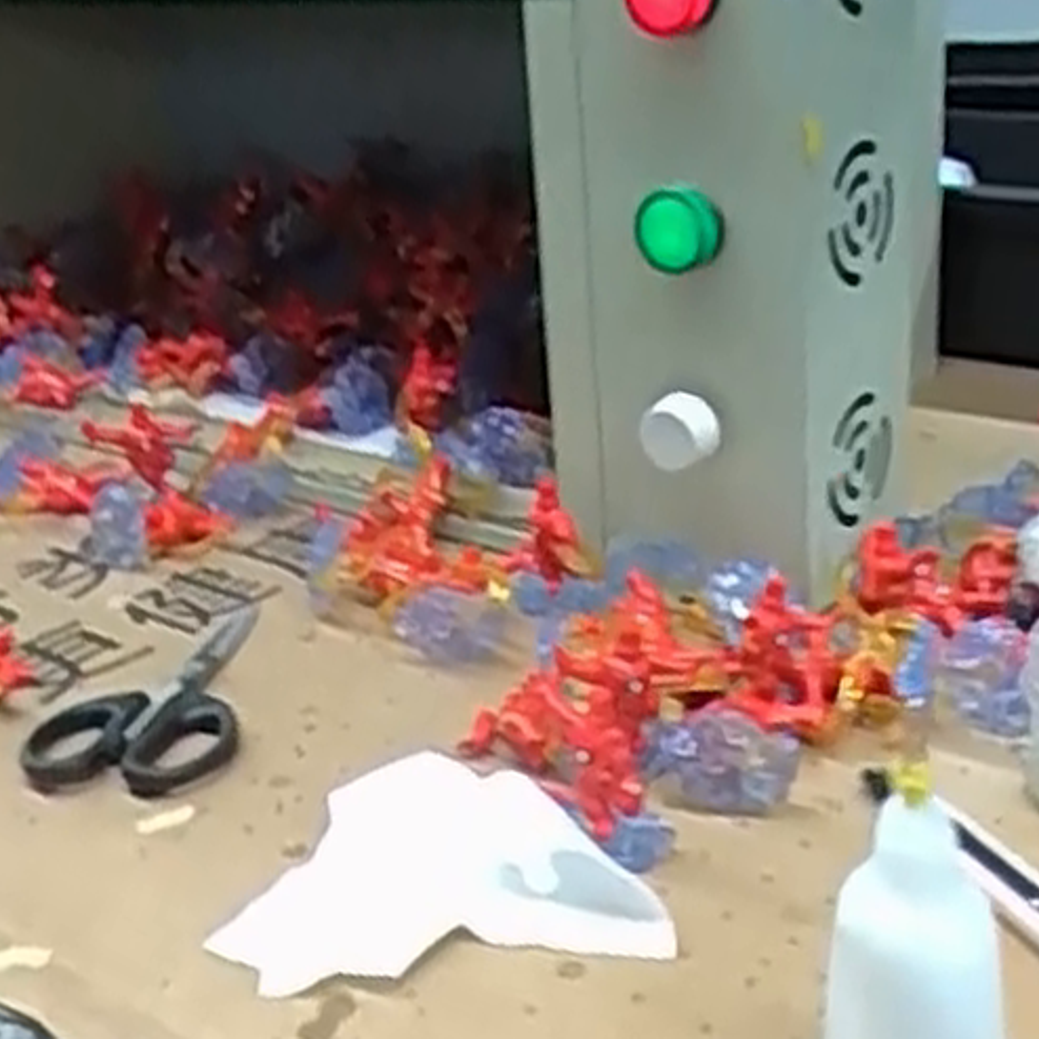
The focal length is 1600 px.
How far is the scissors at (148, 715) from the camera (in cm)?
55.0
